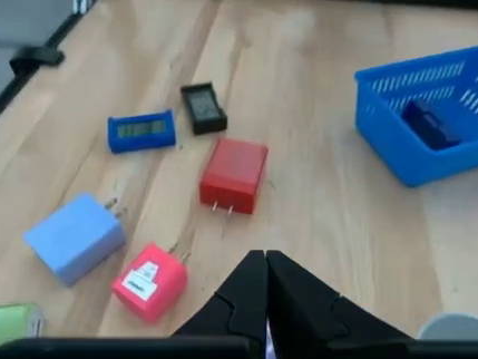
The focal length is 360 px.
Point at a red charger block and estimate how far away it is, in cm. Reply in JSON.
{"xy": [231, 182], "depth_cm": 28.2}
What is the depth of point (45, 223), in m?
0.256
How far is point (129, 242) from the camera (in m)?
0.281
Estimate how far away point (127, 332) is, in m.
0.239
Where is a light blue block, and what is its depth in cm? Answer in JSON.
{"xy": [77, 235], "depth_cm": 25.2}
